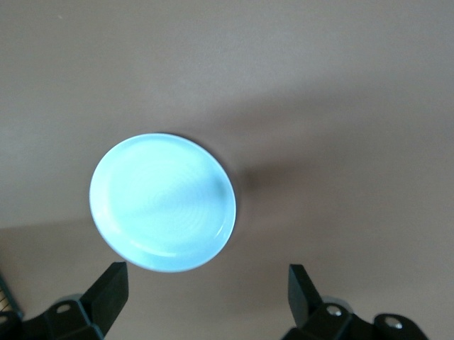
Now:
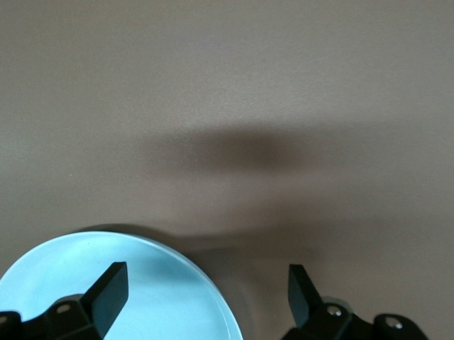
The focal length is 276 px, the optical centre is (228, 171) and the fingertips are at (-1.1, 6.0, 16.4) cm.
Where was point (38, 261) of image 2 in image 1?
[116, 155]
